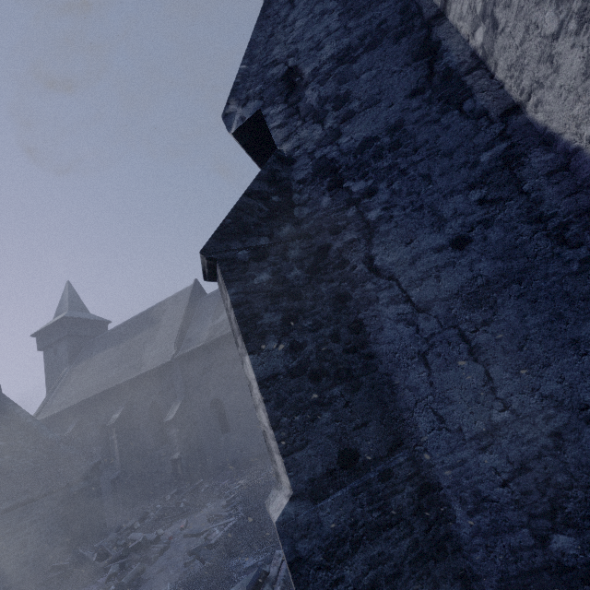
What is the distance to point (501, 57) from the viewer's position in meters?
2.89

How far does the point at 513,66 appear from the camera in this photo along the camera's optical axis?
9.22ft

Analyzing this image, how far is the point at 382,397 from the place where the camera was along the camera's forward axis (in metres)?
3.02

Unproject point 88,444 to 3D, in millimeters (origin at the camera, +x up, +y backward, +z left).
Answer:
(-9664, -19031, 13292)

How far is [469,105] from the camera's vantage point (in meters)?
3.16

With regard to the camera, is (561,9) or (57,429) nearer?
(561,9)

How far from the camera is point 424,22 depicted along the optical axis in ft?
11.5

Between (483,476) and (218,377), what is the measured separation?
15824 mm

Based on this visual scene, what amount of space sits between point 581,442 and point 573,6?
3253mm

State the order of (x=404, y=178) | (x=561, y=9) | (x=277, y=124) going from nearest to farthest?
(x=561, y=9), (x=404, y=178), (x=277, y=124)

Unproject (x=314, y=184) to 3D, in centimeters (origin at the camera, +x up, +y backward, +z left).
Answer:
(137, -366, -25)

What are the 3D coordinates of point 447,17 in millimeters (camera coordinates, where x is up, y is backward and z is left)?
(3195, -3391, -1754)

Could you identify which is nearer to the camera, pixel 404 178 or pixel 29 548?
pixel 404 178

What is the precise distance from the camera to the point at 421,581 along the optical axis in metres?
2.45

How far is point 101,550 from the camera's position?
9828 mm

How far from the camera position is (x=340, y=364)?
3020 millimetres

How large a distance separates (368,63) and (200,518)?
45.9 feet

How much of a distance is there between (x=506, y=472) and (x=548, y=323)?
4.45ft

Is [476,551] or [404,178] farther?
[404,178]

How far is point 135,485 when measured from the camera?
55.0ft

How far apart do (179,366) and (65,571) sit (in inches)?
376

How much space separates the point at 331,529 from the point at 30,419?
1880cm

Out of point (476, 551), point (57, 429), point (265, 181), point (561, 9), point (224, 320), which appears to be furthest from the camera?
point (57, 429)
